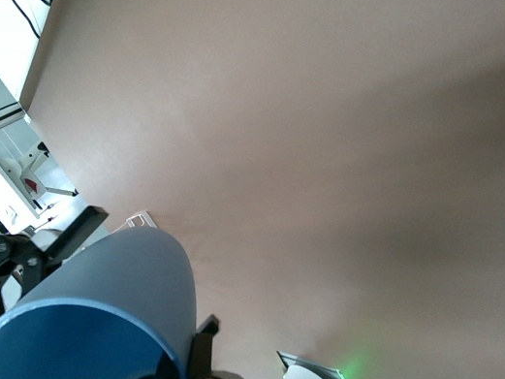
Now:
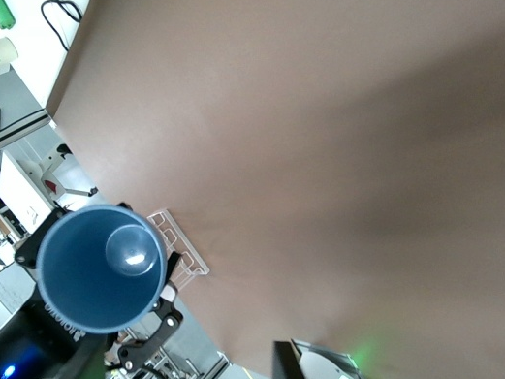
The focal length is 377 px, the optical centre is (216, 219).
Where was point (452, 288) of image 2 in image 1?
[454, 305]
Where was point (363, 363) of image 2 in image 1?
[353, 378]
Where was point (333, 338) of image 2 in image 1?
[321, 352]
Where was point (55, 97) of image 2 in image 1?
[29, 89]
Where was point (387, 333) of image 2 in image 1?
[380, 350]
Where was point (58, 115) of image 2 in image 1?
[32, 109]
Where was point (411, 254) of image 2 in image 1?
[410, 266]
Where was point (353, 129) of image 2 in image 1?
[348, 126]
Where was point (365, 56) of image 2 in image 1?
[365, 41]
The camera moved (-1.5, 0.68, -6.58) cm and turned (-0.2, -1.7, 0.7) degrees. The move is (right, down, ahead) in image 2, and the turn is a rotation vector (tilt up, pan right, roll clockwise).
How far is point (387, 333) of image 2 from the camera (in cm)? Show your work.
Match in image 1: (380, 350)
Lens distortion: small
With the camera's turn undone = (380, 350) rotated by (0.2, 1.7, -0.7) degrees = (395, 348)
Shift in y = 348 − 333 = 15 px
Pixels from centre = 348 − 219 = 129 px
Depth = (focal length × move down − pixels from centre × move ahead) ÷ shift = (377 × 0.68 − 129 × (-6.58)) ÷ 15 = (256.36 − (-848.82)) ÷ 15 = 1105.18 ÷ 15 = 73.7 cm
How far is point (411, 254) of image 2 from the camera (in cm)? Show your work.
Match in image 1: (410, 266)
Lens distortion: small
With the camera's turn undone = (410, 266) rotated by (0.2, 1.7, -0.7) degrees = (425, 263)
Shift in x = 425 − 411 = 14 px
Pixels from centre = 425 − 216 = 209 px
Depth = (focal length × move right − pixels from centre × move ahead) ÷ shift = (377 × (-1.5) − 209 × (-6.58)) ÷ 14 = (-565.5 − (-1375.22)) ÷ 14 = 809.72 ÷ 14 = 57.8 cm
